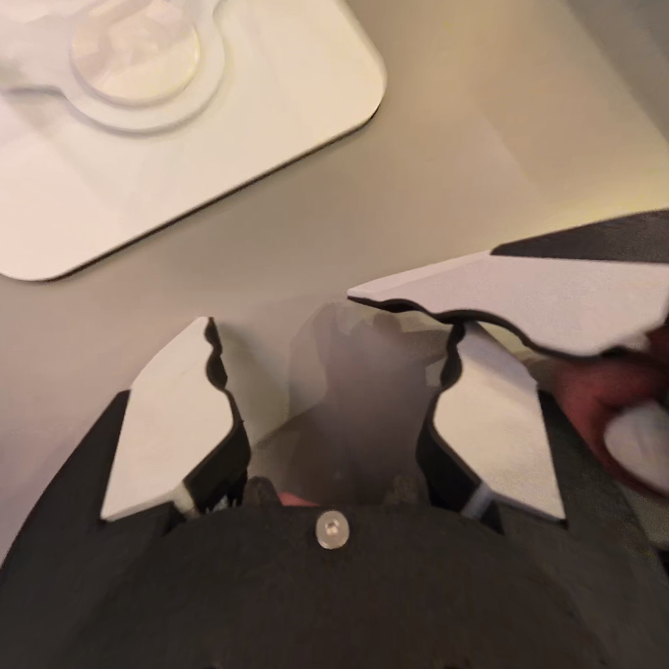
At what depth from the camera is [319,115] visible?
0.154 meters

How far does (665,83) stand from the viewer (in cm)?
17.5

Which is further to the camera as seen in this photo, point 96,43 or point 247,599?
point 96,43

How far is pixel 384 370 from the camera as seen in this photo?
0.145 m

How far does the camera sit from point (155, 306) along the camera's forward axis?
141mm

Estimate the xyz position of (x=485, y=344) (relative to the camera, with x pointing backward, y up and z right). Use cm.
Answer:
(-10.0, -0.3, 5.4)

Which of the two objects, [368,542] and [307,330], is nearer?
[368,542]

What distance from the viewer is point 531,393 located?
8.1 cm

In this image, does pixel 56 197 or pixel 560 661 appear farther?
pixel 56 197

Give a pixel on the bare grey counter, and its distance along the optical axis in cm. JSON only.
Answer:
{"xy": [452, 137], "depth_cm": 16.2}

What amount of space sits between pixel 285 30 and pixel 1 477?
268 millimetres

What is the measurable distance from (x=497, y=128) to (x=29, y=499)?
0.306 m

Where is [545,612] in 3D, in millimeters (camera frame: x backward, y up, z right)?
(-40, -40, 30)

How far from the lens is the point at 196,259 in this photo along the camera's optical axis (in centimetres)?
14.6

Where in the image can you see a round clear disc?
(135,54)

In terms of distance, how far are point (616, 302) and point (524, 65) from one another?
0.626 feet

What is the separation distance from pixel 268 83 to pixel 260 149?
40 millimetres

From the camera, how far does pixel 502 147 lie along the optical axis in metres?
0.163

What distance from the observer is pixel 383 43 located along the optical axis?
0.544 feet
